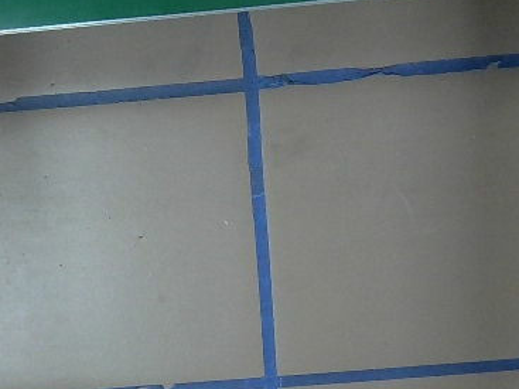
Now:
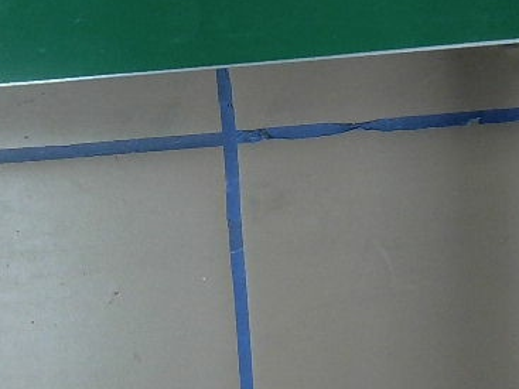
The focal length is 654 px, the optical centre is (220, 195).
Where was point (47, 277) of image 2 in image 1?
[74, 222]
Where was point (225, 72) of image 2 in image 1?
[246, 16]
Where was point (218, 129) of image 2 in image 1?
[240, 75]
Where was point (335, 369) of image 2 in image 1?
[354, 311]
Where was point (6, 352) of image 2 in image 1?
[35, 294]
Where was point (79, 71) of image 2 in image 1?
[105, 13]
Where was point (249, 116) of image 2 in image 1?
[270, 62]
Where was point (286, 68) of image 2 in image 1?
[307, 13]
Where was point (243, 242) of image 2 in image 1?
[264, 187]
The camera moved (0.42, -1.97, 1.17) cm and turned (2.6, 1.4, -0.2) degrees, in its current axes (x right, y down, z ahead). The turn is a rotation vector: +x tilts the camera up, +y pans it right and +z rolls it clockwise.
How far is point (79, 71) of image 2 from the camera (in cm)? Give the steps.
Same point in image 1: (105, 13)
Lens distortion: small
Without the rotation = (105, 13) rotated by (-2.6, -1.4, 0.2) degrees = (90, 43)
Disparity in y = 43 - 71 = -28 px
Pixels from centre = 43 - 195 = -152 px
Depth = (focal length * move down - pixels from centre * move ahead) / disparity = (654 * (-1.97) - (-152) * 1.17) / (-28) = (-1288.38 - (-177.84)) / (-28) = -1110.54 / (-28) = 39.7 cm
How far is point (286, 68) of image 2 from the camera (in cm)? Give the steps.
Same point in image 1: (307, 13)
Lens distortion: small
Without the rotation = (307, 13) rotated by (-2.6, -1.4, 0.2) degrees = (290, 45)
Disparity in y = 45 - 68 = -23 px
Pixels from centre = 45 - 195 = -150 px
Depth = (focal length * move down - pixels from centre * move ahead) / disparity = (654 * (-1.97) - (-150) * 1.17) / (-23) = (-1288.38 - (-175.5)) / (-23) = -1112.88 / (-23) = 48.4 cm
